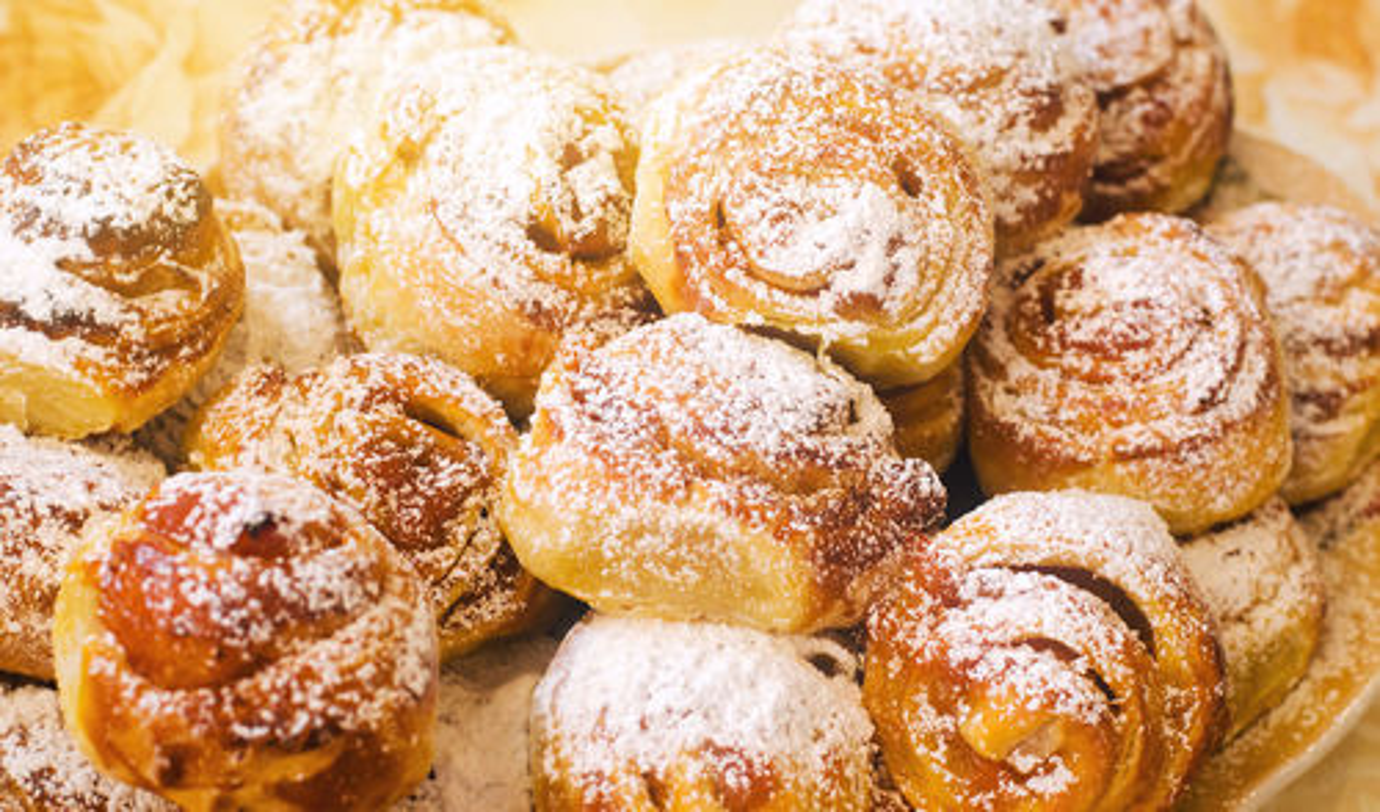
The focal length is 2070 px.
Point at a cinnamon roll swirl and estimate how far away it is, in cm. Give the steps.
Pixel: (716, 481)
Endpoints: (517, 454), (942, 509)
Apparent span = √((942 - 517)² + (509 - 454)²) = 429 px
Actual span ≈ 7.2 cm
Distance from the camera = focal length × actual span / apparent span = 2070 × 7.2 / 429 = 34.7 cm
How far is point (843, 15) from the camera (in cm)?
42.3
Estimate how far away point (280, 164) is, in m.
0.427
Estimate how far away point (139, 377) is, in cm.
36.3
